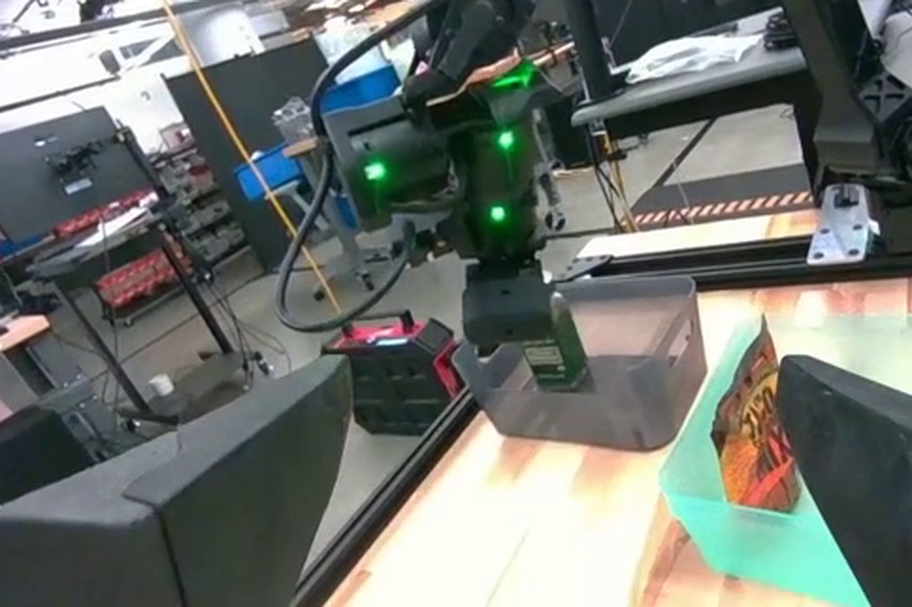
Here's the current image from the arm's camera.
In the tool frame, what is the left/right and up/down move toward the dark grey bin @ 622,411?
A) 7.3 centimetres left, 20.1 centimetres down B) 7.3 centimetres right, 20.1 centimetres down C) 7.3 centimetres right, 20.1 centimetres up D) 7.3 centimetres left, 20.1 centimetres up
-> B
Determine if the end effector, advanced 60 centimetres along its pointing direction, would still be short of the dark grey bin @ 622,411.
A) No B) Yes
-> A
